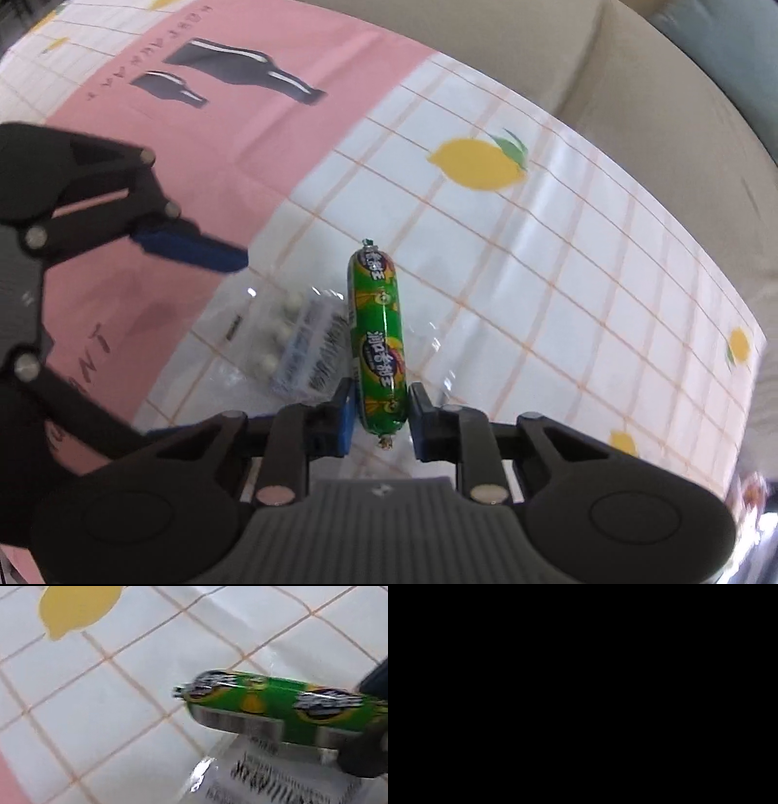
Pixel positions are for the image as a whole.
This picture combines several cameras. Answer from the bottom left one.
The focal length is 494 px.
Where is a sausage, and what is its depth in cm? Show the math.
Pixel: (288, 708)
Endpoints: (275, 740), (285, 679)
Apparent size = √((285 − 275)² + (740 − 679)²) = 62 px
True size ≈ 2.1 cm
Depth = focal length × true size / apparent size = 494 × 2.1 / 62 = 16.7 cm
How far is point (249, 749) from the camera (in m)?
0.191
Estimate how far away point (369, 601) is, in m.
0.272
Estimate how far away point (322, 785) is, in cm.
18.4
